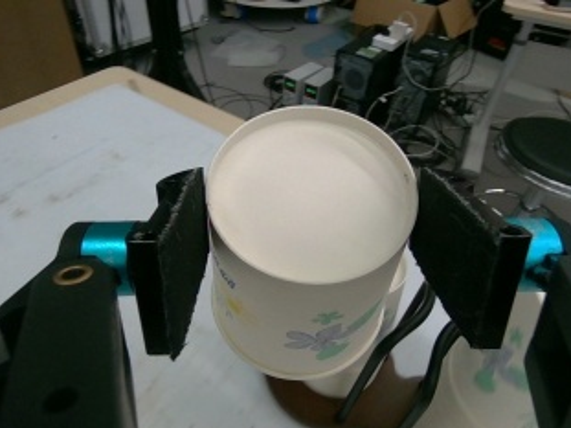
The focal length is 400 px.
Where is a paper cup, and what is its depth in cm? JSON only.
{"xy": [313, 184], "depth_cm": 10.6}
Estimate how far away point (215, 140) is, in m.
0.564
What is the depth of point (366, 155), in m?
0.113
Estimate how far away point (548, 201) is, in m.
1.544
